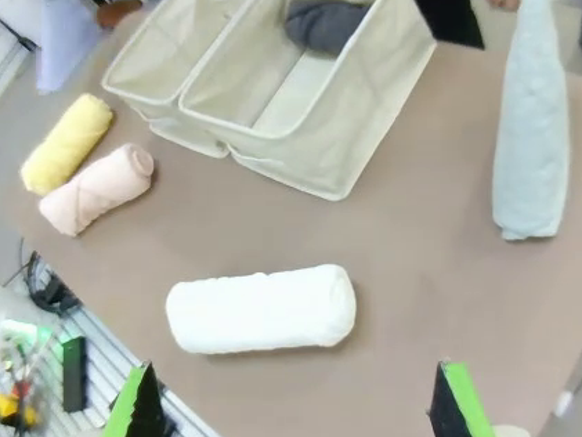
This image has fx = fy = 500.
So how far away from us is pixel (502, 191) in this picture, in inches? A rough figure will do. Answer: around 19 in
How far back from pixel (361, 50) is pixel (20, 32) along the optical axis, in inches? A rough figure will do. Answer: around 123 in
Need depth of pixel (260, 313) from the camera. Give it in inches. A rough figure will do. Answer: around 20 in
Could you estimate how far pixel (419, 209) is from the camera, in inches? A rough figure will do. Answer: around 23 in
I want to know how far pixel (20, 32) is from pixel (386, 186). Give it in inches. A rough figure will do. Answer: around 166 in
Is pixel (53, 432) nearer than 58 in to the camera or not? (Y/N) Answer: Y
Could you estimate how far pixel (386, 186) is from the camera, in inches? A rough figure will do. Answer: around 24 in
what is distance between pixel (502, 191) and pixel (53, 432)
Give it in inches. A rough figure will do. Answer: around 37 in
